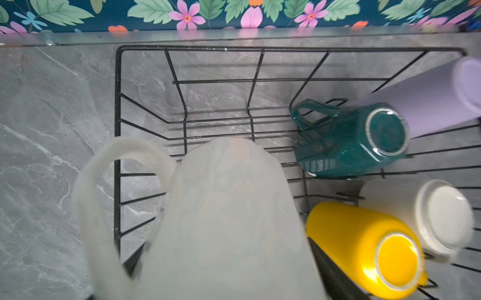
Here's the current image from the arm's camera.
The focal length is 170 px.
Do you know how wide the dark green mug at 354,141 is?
~0.076 m.

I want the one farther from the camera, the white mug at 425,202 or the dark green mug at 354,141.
The white mug.

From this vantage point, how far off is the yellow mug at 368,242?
~0.168 m.

